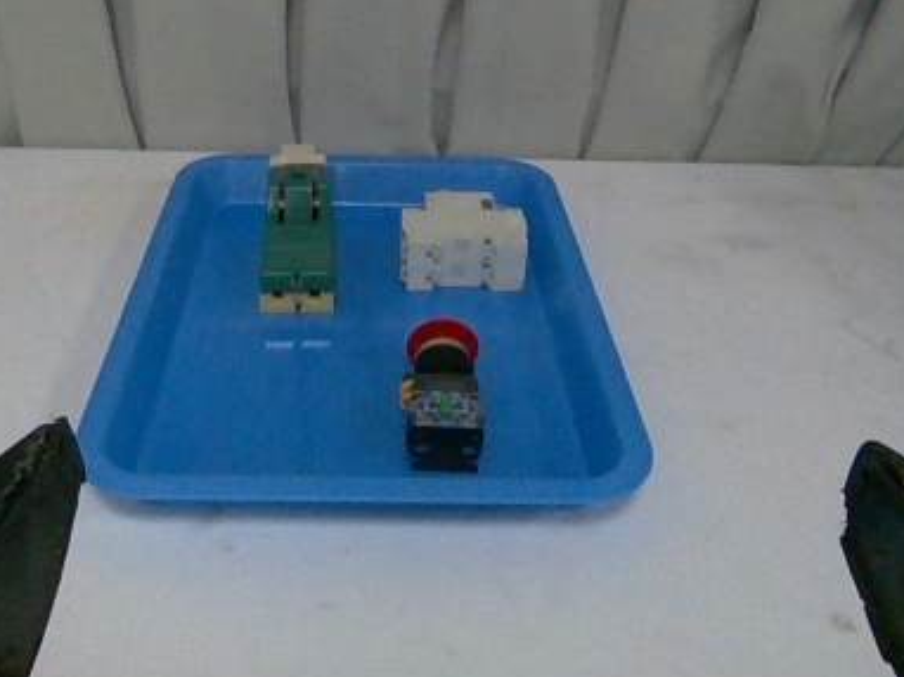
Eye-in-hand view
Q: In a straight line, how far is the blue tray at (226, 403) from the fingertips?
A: 40.7 centimeters.
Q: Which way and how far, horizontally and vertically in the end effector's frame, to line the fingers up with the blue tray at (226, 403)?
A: Left 8.1 centimeters and down 25.5 centimeters.
